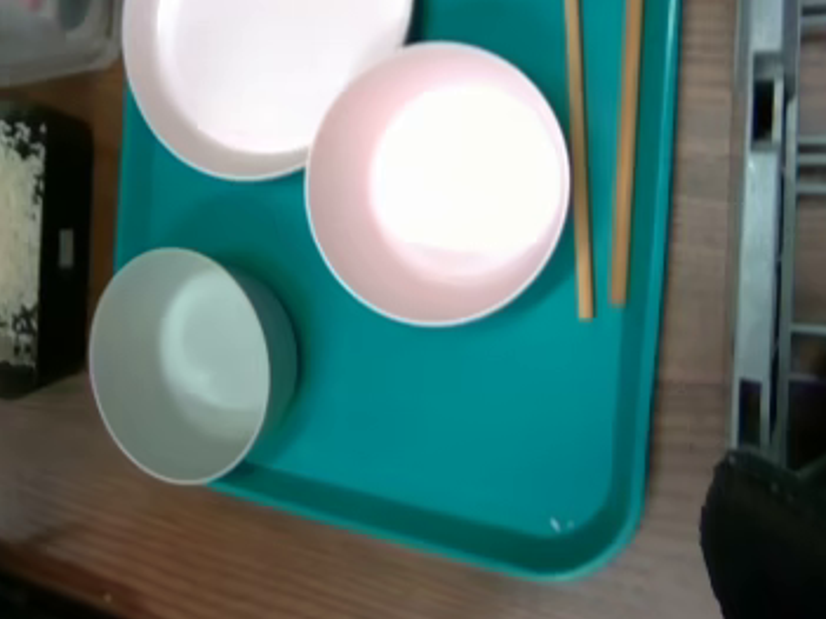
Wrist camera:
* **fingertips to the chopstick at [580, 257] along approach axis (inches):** 8.7
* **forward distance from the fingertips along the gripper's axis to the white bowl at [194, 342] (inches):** 11.7
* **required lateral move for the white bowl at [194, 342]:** left
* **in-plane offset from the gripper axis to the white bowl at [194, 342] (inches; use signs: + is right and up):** -3.4, -7.1
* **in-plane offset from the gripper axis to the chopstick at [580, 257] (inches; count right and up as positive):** 4.0, -3.3
